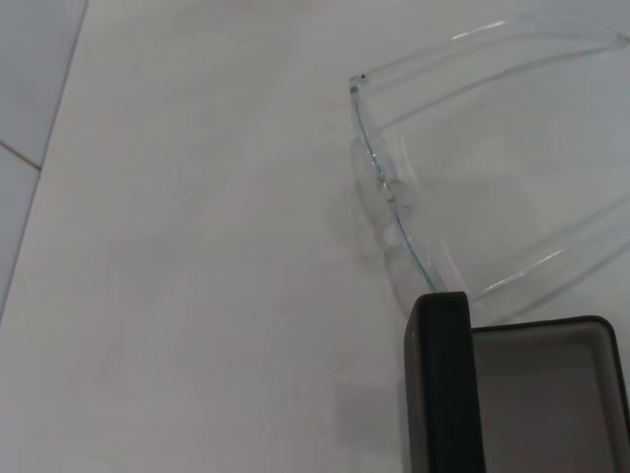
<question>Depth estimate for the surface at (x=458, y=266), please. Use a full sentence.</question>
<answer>In camera coordinates, the surface at (x=458, y=266) has a depth of 36 centimeters.</answer>
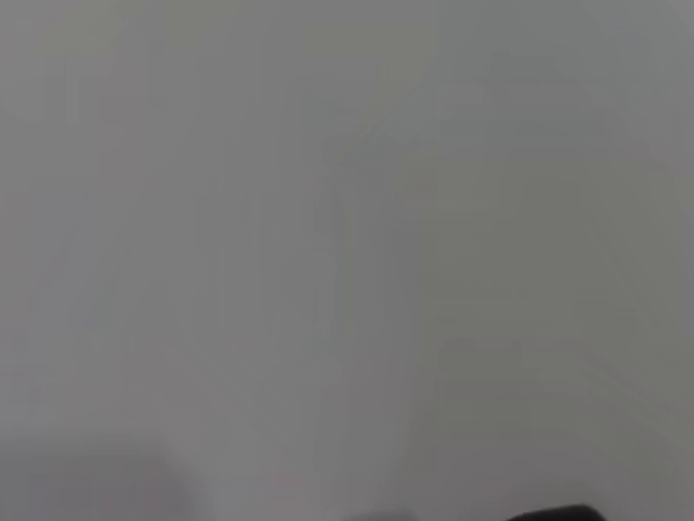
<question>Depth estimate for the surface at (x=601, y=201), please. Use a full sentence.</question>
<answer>In camera coordinates, the surface at (x=601, y=201) has a depth of 41 centimeters.</answer>
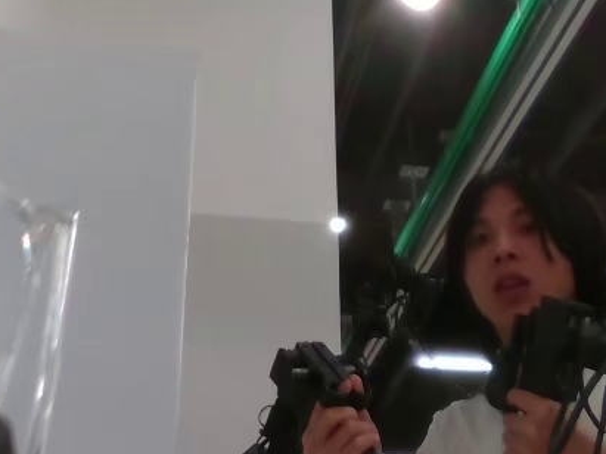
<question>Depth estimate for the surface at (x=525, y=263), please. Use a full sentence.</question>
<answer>In camera coordinates, the surface at (x=525, y=263) has a depth of 114 centimeters.</answer>
